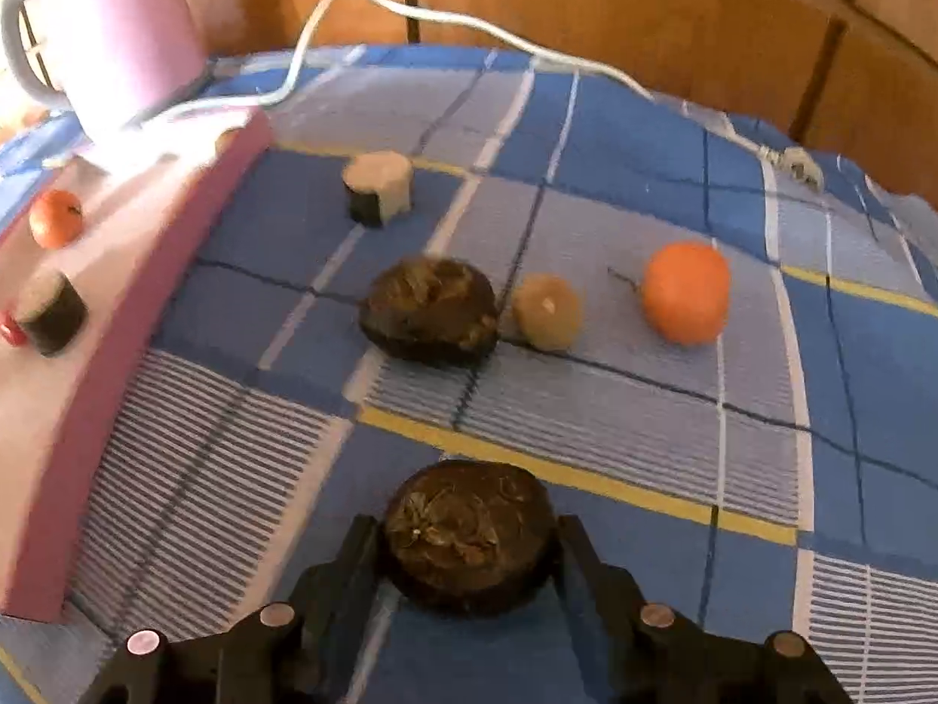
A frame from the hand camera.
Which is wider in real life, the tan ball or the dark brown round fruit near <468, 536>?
dark brown round fruit
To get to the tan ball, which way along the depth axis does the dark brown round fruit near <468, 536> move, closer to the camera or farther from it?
farther
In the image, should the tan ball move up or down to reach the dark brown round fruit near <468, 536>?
down
